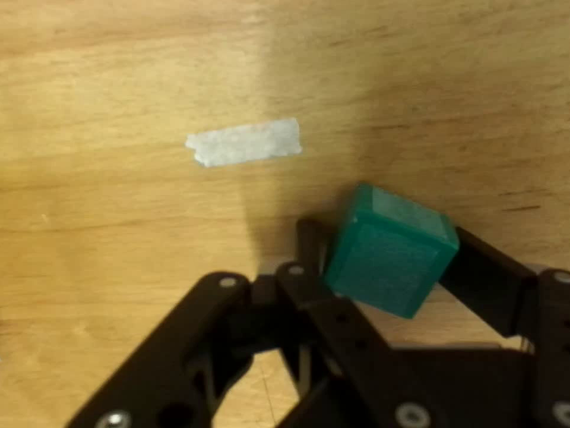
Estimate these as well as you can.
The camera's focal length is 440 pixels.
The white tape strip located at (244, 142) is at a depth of 15.4 cm.
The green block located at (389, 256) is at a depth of 13.3 cm.
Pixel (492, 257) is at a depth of 13.1 cm.
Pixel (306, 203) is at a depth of 16.0 cm.
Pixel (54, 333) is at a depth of 21.3 cm.
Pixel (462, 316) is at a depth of 16.8 cm.
